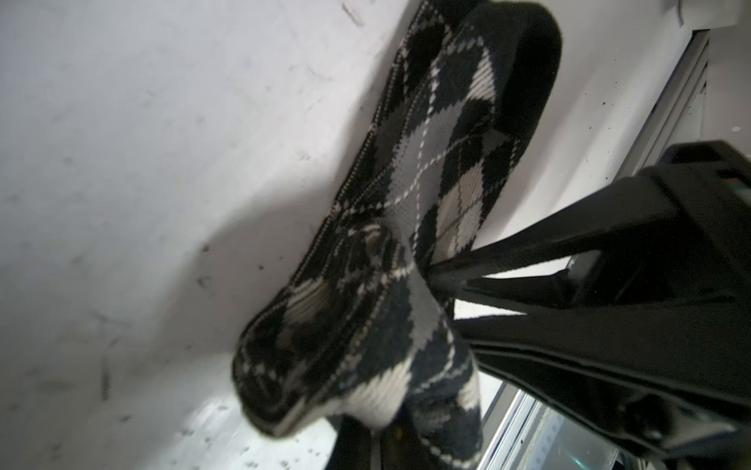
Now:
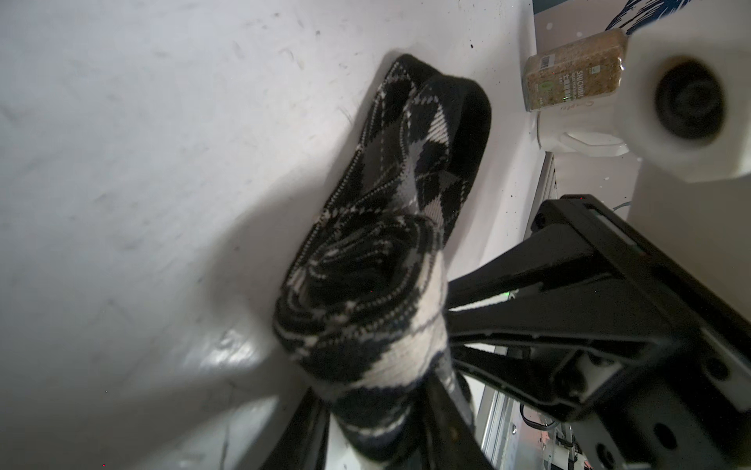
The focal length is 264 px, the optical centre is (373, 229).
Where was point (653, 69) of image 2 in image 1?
out of view
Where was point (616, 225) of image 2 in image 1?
moved
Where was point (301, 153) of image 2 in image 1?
[153, 19]
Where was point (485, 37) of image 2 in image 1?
out of view
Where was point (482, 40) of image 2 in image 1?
out of view
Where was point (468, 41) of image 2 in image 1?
out of view
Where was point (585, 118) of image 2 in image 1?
out of view
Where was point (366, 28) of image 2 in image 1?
out of view
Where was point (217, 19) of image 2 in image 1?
out of view
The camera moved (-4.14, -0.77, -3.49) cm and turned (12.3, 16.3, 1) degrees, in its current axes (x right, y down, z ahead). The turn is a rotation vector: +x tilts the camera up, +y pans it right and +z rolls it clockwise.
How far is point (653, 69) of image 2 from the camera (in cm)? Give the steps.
Same point in image 1: out of view, so can't triangulate
Depth by eye ~ 6.4 cm
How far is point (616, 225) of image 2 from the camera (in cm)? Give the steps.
Same point in image 1: it moved, so can't triangulate
Depth by eye ~ 11.5 cm
